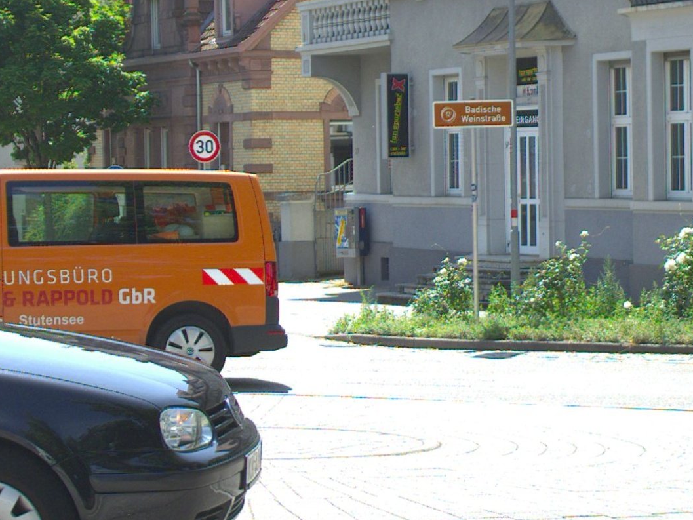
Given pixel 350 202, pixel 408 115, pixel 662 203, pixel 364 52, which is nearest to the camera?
pixel 662 203

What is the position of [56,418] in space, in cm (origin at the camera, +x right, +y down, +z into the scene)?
(-98, 53, 754)

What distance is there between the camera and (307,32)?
53111 millimetres

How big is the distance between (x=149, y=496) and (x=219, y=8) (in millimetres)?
49568

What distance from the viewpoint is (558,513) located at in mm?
10355

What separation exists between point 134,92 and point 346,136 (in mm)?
5872

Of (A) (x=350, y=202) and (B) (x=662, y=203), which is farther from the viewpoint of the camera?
(A) (x=350, y=202)

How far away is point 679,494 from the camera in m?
11.5

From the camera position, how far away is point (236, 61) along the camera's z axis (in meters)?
54.3

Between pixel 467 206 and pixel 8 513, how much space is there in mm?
34003

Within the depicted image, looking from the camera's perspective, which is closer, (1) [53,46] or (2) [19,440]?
(2) [19,440]

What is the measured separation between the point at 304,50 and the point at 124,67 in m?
4.67

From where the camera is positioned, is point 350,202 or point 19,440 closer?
point 19,440

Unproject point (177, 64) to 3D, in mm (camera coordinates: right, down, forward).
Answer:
(-4306, -4941, 57146)

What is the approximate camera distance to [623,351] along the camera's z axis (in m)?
24.9

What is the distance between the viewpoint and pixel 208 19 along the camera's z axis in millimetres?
55386

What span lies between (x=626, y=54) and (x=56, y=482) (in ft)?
97.4

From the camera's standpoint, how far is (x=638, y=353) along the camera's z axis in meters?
24.8

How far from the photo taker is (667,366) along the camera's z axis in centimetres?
2324

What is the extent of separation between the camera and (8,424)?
7.52m

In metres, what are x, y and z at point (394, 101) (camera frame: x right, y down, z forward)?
(0.99, -3.23, 46.30)

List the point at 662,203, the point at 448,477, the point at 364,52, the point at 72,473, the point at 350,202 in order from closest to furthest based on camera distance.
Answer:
the point at 72,473 → the point at 448,477 → the point at 662,203 → the point at 364,52 → the point at 350,202

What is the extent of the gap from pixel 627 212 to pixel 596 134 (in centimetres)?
158
